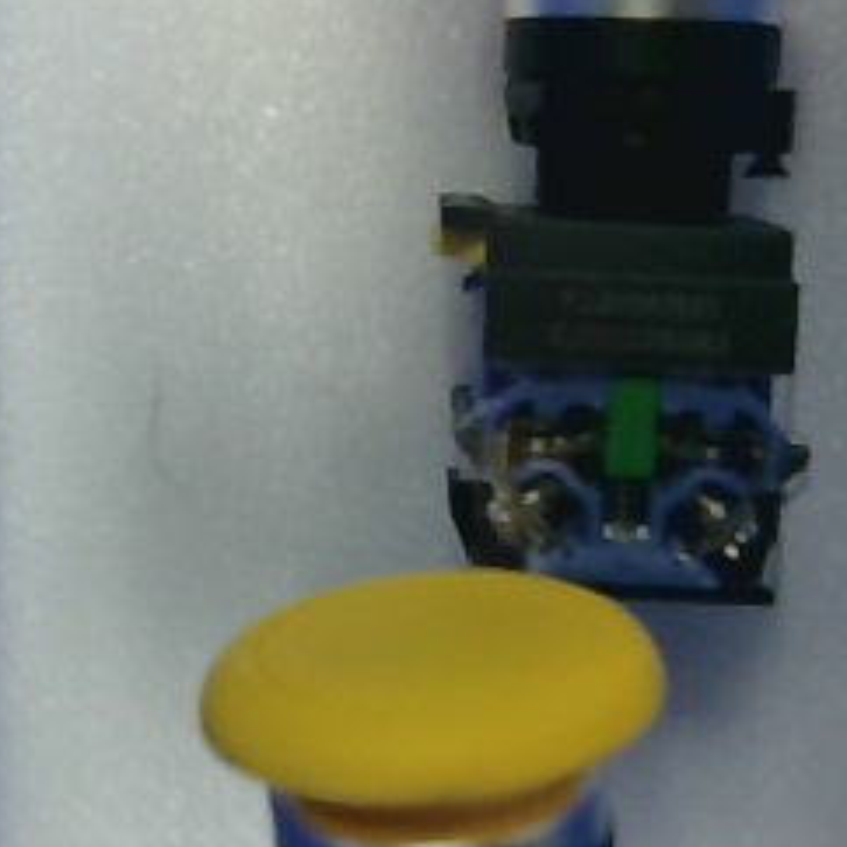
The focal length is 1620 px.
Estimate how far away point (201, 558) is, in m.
0.223
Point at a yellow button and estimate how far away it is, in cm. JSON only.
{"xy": [477, 687], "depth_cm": 14.1}
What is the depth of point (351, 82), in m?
0.209
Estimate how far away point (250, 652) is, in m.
0.150
